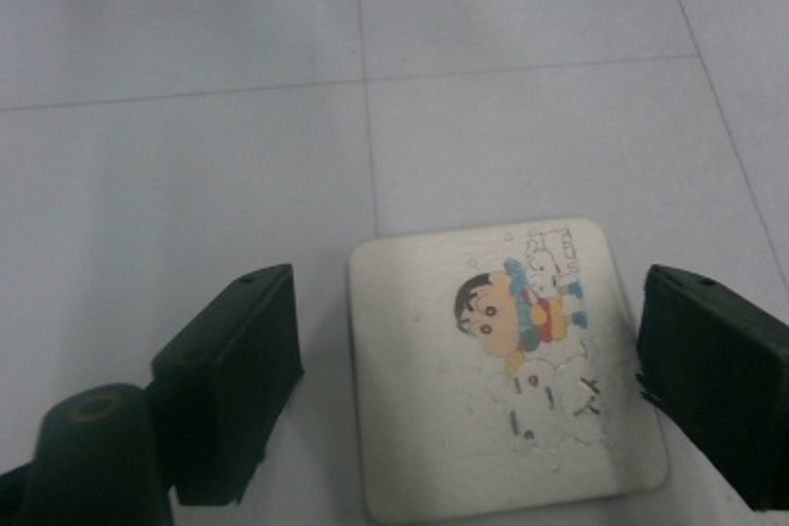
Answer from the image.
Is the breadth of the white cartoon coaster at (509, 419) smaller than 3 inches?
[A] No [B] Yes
B
